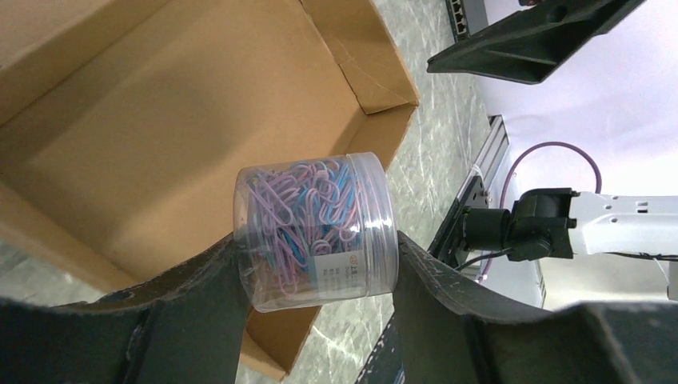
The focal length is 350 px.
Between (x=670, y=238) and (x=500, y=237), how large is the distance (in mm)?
170

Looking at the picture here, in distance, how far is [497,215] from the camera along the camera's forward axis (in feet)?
1.584

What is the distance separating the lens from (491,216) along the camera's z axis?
0.486m

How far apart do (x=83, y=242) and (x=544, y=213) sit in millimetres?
459

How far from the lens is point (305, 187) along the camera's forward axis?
0.407 ft

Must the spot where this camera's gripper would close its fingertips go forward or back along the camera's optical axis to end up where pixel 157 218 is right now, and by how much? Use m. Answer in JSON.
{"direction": "forward", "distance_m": 0.058}

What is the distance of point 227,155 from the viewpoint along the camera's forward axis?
9.51 inches

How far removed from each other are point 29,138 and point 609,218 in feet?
1.660

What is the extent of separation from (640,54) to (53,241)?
2.386 feet

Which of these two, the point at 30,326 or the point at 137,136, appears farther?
the point at 137,136

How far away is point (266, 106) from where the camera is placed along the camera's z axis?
10.51 inches

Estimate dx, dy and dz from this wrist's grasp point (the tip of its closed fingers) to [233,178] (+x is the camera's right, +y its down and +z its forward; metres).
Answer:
(-0.068, -0.028, 0.096)

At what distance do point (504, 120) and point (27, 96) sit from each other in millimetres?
730

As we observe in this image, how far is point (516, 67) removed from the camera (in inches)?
9.25

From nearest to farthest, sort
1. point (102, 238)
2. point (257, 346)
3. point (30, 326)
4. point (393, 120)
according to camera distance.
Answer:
point (30, 326)
point (102, 238)
point (257, 346)
point (393, 120)

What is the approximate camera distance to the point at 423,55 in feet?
1.507

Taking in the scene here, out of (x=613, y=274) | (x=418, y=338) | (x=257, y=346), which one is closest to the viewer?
(x=418, y=338)

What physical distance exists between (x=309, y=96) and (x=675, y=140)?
2.088ft

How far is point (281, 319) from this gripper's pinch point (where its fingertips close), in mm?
112

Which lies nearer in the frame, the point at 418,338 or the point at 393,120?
the point at 418,338

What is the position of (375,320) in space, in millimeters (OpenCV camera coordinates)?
(40, 135, 368)

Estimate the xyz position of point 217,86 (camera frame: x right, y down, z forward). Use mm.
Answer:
(-83, -74, 237)

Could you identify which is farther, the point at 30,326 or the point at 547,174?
the point at 547,174

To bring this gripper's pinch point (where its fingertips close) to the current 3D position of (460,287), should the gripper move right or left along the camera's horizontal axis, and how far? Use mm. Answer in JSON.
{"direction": "right", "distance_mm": 36}

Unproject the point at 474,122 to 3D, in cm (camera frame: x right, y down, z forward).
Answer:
(23.4, -12.2, 58.9)

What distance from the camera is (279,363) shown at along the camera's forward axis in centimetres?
21.0

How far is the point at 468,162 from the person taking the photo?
0.566 meters
